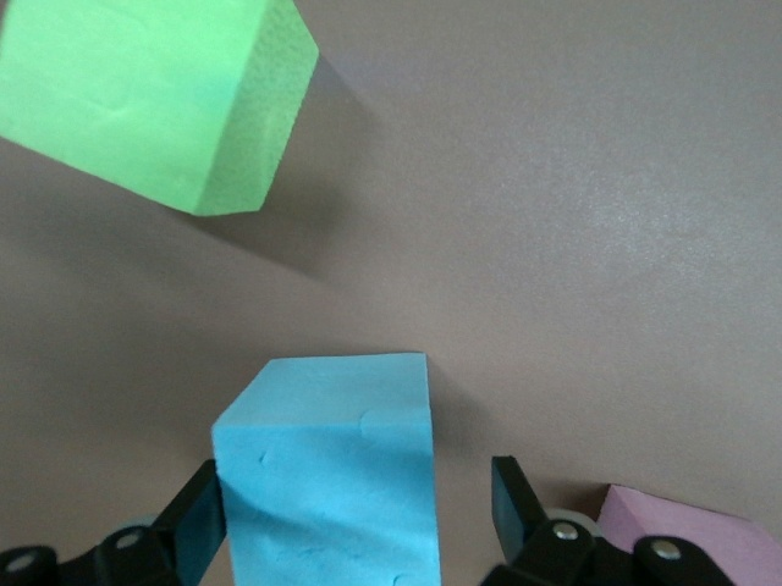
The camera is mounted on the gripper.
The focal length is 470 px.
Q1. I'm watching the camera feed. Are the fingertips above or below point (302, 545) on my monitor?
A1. The fingertips appear above point (302, 545) in the picture.

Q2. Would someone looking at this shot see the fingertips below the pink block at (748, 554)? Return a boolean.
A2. False.

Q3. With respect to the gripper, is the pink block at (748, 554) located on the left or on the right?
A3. My answer: right.

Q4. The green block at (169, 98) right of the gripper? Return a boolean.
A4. false

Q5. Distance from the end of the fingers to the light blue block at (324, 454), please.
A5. It's 4.2cm.

